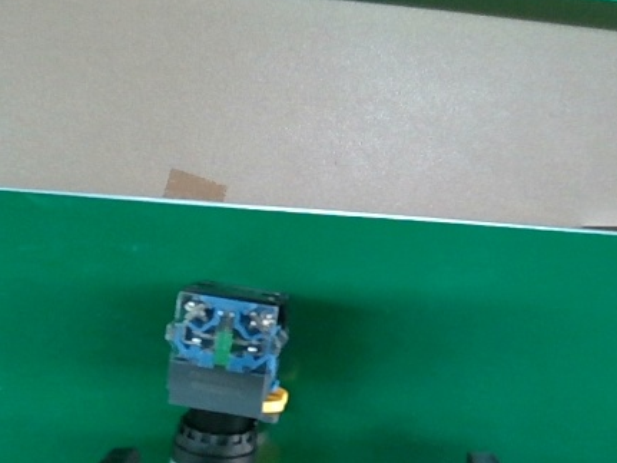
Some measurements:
Q: Range to the point at (23, 440)? I need it in inches.
A: 8.3
Q: Find out if the point at (83, 318) is farther than 5in from the camera
A: yes
Q: What distance is the point at (161, 82) from the camera at? I need it in inches.
A: 10.8
Q: Find the distance between the point at (83, 103) and the camera. I need it in inches.
A: 11.0
Q: Which is closest to the camera between the point at (571, 404) and the point at (76, 52)?
A: point at (571, 404)
Q: Now find how far the point at (571, 404) is from the point at (83, 318). I need it in inches.
A: 7.2
